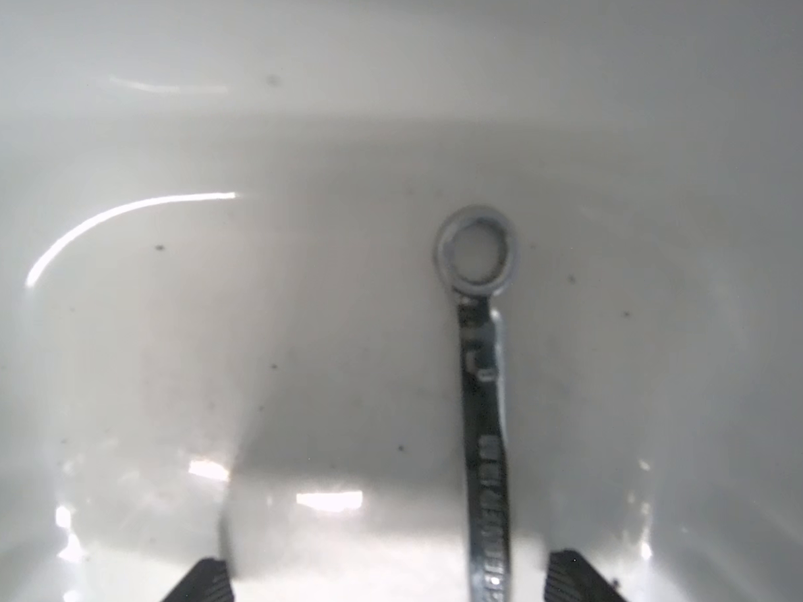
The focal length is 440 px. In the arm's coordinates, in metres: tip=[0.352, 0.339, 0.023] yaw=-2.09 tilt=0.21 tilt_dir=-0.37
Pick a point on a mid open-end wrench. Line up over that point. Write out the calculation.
Mid open-end wrench: at (491, 572)
Spot straight below the gripper: (377, 553)
Error right in the picture ~ 0.025 m
Error up in the picture ~ -0.004 m
Picture right, in the arm's axes = (cos(yaw), sin(yaw)) = (cos(-2.09), sin(-2.09)) = (-0.496, -0.868)
Picture up, in the arm's axes = (-sin(yaw), cos(yaw)) = (0.868, -0.496)
Move = error right * picture right + error up * picture up = 0.025 * (-0.496, -0.868) + (-0.004) * (0.868, -0.496) = (-0.016, -0.020) m
New position = tip + move = (0.352, 0.339) + (-0.016, -0.020) = (0.336, 0.319) m
Length of the move = sqrt((-0.016)**2 + (-0.020)**2) = 0.026 m
Lined up before moving (within 0.02 m)? 0.026 >= 0.02, so no
